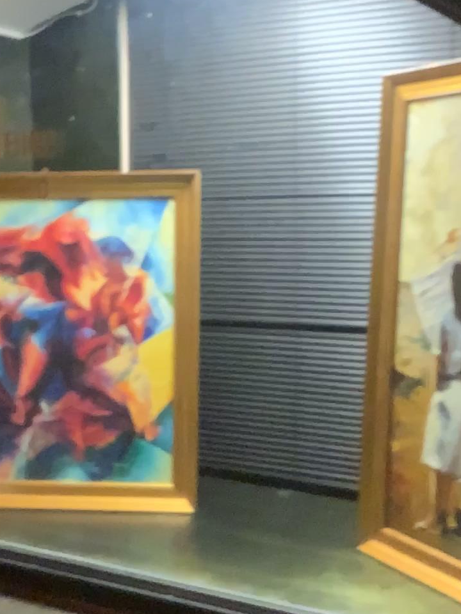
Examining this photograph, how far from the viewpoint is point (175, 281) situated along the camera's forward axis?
2952 millimetres

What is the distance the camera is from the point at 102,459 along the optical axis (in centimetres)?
284

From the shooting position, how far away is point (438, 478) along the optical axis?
2294mm

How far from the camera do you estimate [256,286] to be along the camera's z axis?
9.93 ft

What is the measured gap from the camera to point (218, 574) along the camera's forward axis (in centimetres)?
217

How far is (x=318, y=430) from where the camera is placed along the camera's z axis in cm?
294

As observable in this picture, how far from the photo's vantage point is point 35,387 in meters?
2.86

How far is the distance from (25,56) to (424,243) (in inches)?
64.6

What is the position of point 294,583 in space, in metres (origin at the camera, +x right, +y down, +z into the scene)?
(0.13, 0.57, 2.17)

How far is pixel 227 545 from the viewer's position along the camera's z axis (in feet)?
8.01

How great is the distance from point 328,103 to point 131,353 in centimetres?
87

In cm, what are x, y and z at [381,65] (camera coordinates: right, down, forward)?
(40, -64, 271)

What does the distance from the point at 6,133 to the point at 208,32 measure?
2.38 ft

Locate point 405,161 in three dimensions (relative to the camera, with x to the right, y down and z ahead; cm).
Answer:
(40, -33, 236)

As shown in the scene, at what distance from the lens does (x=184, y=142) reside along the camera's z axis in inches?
122
